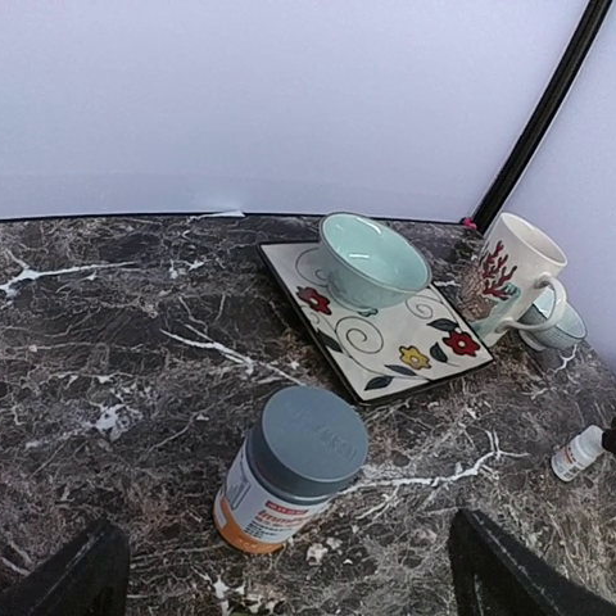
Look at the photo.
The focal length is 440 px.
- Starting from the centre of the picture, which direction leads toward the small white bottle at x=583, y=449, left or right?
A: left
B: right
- B
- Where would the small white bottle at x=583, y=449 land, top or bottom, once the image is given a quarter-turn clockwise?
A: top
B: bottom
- B
